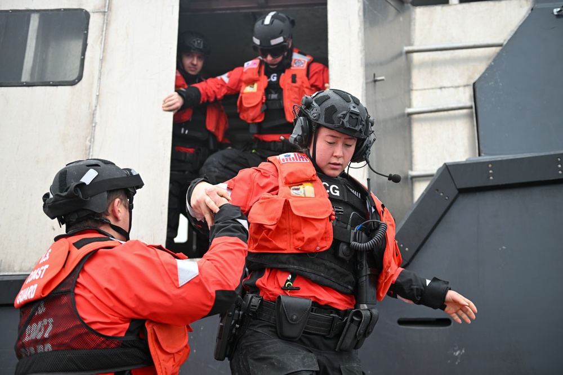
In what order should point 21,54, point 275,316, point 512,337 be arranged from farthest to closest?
point 21,54, point 512,337, point 275,316

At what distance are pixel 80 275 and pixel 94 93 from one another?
295 cm

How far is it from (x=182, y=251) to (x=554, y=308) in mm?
4440

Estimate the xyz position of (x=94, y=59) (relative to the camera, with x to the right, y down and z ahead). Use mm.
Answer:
(-1572, -1076, 4828)

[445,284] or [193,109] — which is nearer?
[445,284]

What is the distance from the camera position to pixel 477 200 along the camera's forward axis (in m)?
3.58

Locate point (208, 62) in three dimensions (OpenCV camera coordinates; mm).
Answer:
(-920, -1566, 7184)

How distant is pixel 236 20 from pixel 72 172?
435 cm

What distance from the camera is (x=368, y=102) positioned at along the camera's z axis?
4.46m

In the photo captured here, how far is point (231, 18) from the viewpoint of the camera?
20.7 ft

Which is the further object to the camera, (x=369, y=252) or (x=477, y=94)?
(x=477, y=94)

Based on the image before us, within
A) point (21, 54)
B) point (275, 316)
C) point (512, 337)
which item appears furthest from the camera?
point (21, 54)

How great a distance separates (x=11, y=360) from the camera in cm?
374

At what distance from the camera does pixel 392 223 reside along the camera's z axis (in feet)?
9.60

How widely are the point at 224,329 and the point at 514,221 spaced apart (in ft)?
6.49

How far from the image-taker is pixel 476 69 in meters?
5.27

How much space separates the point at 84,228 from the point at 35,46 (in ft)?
10.8

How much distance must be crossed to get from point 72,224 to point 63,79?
2.81m

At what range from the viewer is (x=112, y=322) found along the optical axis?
212cm

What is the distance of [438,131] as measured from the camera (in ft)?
17.0

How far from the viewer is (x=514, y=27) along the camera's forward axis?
5.28 metres

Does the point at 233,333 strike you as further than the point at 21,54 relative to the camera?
No

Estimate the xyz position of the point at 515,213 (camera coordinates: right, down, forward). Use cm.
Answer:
(144, 16, 352)
